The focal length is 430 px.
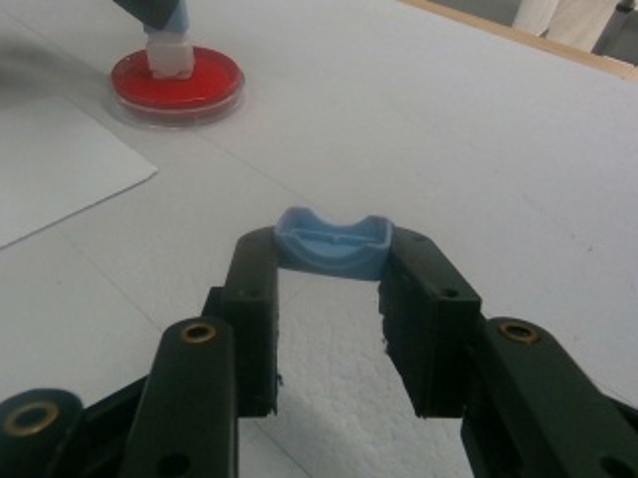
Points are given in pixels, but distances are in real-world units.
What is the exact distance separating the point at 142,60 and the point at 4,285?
16.5cm

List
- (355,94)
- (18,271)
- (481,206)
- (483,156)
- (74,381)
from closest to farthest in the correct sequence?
1. (74,381)
2. (18,271)
3. (481,206)
4. (483,156)
5. (355,94)

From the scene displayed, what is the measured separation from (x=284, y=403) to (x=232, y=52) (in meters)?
0.263

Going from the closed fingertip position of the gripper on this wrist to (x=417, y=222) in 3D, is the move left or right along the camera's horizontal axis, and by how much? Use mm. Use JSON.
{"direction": "right", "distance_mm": 44}

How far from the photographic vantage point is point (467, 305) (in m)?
0.072

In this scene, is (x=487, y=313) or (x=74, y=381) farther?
(x=487, y=313)

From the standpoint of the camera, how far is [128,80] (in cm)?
24.3

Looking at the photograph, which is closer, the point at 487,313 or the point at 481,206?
the point at 487,313

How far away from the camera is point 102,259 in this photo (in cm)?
16.9

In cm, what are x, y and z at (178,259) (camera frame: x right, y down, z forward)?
(-5.7, 0.9, 17.3)

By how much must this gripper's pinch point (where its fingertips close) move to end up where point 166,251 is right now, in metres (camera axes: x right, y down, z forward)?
(-0.065, -0.001, 0.063)

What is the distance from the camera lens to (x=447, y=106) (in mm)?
291

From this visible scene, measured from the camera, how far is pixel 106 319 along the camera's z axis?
151mm

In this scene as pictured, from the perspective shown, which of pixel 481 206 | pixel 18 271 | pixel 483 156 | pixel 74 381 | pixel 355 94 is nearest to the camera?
pixel 74 381

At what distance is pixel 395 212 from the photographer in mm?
211

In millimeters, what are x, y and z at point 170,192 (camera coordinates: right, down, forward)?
(-70, -22, 201)

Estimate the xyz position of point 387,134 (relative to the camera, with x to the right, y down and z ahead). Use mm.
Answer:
(40, -62, 258)

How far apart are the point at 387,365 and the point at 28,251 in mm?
146

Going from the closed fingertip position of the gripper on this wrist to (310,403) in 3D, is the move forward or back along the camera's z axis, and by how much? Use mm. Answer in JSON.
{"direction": "forward", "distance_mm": 26}

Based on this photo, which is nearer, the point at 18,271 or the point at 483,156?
the point at 18,271

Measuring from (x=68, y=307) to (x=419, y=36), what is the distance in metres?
0.342

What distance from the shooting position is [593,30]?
2207mm

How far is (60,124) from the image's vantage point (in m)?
0.229

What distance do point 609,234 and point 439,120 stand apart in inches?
4.45

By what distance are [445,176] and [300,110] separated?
9.7 cm

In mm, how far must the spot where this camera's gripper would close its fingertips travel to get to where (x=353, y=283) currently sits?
65

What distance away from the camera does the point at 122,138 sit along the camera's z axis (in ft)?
0.744
